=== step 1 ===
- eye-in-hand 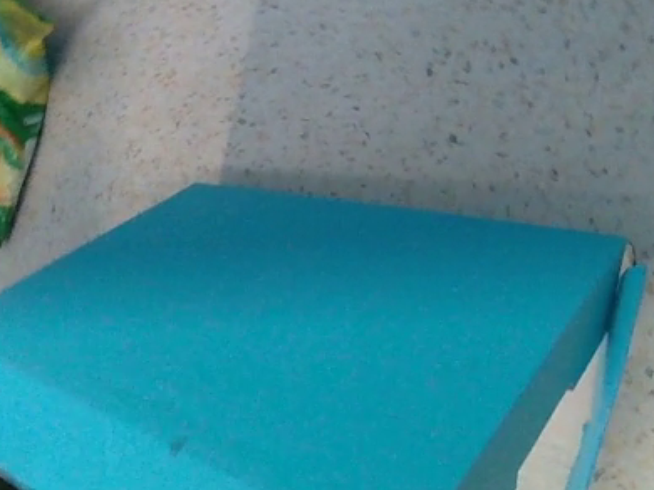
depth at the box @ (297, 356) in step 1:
17.3 centimeters
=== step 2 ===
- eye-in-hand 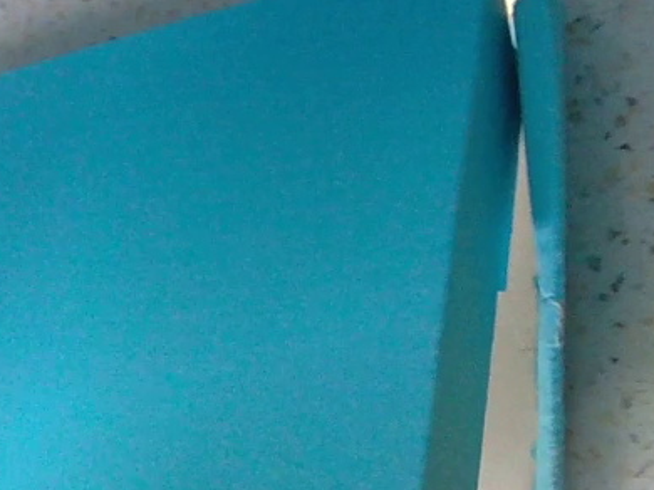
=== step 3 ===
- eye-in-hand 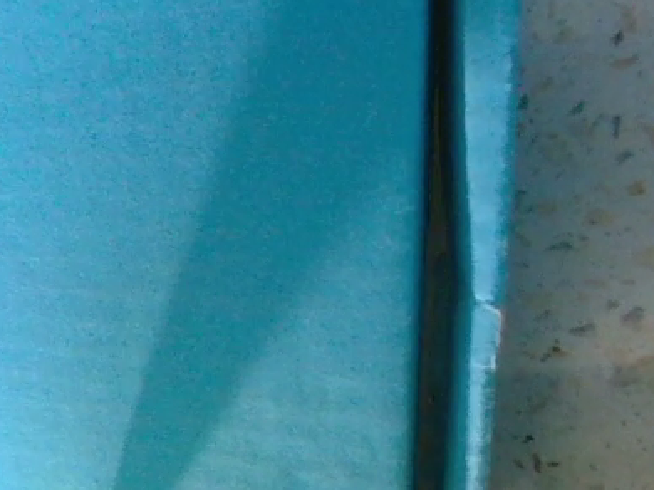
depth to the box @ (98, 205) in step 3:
9.4 centimeters
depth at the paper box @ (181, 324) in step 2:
10.5 centimeters
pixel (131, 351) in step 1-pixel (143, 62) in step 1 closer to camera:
Pixel (131, 351) in step 1
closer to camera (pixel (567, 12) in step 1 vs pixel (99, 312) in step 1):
Pixel (99, 312) in step 1
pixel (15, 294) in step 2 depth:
13.0 centimeters
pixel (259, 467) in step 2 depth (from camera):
8.8 centimeters
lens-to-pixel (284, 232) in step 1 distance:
24.2 centimeters
